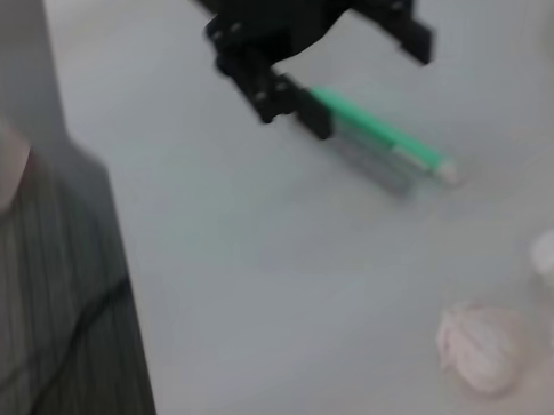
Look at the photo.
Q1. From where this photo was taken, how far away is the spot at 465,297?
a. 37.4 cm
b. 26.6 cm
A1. a. 37.4 cm

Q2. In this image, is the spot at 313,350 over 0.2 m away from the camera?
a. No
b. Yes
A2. b. Yes

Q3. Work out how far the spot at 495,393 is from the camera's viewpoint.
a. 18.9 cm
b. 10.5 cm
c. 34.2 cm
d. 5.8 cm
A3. c. 34.2 cm

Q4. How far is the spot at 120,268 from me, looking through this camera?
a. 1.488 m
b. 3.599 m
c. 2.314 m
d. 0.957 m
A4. a. 1.488 m

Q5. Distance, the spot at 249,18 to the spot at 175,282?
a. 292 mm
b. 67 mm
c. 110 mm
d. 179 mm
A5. d. 179 mm

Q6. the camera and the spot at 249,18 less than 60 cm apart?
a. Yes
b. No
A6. a. Yes

